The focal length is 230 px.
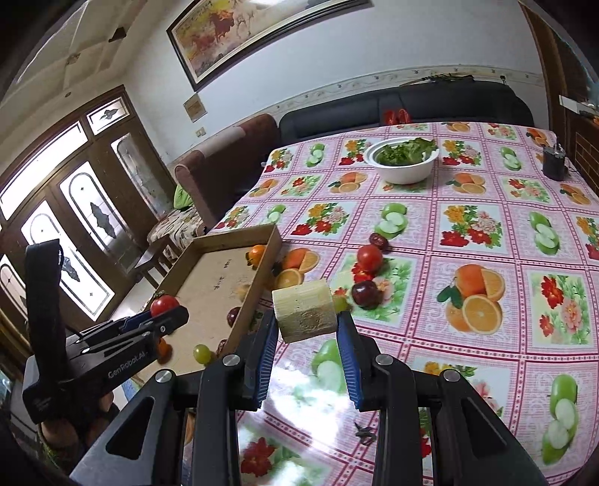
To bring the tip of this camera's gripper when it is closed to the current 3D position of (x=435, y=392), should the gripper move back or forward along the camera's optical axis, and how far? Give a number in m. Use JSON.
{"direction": "back", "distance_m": 0.071}

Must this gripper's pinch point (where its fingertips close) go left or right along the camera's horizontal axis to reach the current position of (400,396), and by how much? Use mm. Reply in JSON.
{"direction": "right", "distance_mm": 27}

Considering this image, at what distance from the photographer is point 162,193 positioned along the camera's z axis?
9.392 ft

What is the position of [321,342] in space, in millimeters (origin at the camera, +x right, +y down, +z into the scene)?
(16, 89, 229)

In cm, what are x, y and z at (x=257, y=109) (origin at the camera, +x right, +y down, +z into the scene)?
(-45.0, -138.1, 179.3)

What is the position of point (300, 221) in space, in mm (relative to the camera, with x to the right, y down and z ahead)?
(-10, -65, 419)

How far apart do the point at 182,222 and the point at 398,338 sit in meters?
2.245

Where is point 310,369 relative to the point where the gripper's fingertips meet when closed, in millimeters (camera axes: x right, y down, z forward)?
(4, 74, 80)

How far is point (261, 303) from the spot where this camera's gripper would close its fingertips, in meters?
0.182

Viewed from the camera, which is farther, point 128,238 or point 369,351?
point 128,238

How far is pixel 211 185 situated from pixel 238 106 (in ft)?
3.597

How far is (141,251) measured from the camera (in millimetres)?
2635

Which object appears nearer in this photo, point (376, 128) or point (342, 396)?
point (342, 396)

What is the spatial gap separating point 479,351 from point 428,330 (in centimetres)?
5.8

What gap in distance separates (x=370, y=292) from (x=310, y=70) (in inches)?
73.70

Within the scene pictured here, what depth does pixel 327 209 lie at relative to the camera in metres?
0.412

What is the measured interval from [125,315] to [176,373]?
2698mm

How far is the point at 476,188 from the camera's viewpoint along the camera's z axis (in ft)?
0.993

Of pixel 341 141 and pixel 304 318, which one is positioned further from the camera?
pixel 341 141

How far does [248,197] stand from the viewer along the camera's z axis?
58.4 centimetres

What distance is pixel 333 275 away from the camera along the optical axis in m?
0.294

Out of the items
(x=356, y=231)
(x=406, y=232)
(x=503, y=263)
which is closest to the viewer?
(x=503, y=263)

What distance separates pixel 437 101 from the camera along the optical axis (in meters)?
0.981

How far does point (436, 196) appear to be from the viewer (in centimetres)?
32.5

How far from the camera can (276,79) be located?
150.6 centimetres

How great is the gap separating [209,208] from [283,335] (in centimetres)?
148.9

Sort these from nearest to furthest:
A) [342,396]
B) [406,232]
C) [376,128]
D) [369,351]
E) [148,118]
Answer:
1. [369,351]
2. [342,396]
3. [406,232]
4. [376,128]
5. [148,118]
